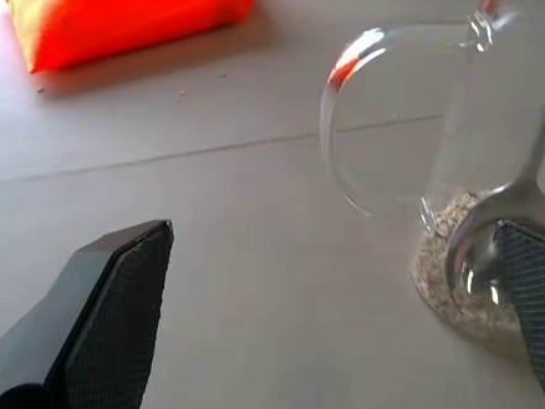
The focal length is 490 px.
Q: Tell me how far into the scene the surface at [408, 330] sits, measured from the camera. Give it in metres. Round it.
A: approximately 0.16 m
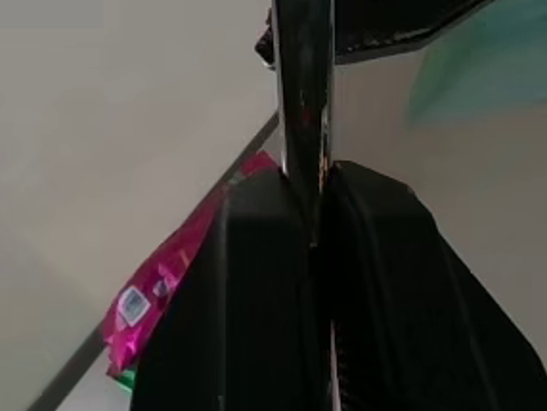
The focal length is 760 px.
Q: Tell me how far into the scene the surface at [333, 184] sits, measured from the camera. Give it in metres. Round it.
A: approximately 0.09 m
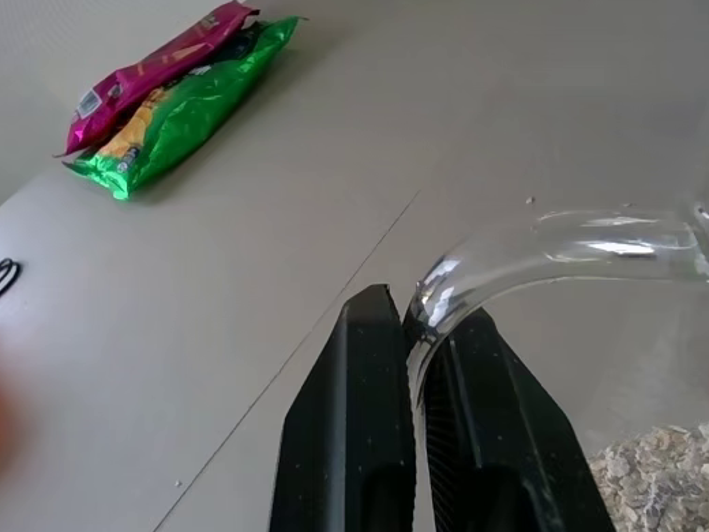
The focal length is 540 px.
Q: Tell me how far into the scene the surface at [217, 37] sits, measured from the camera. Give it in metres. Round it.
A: approximately 0.44 m
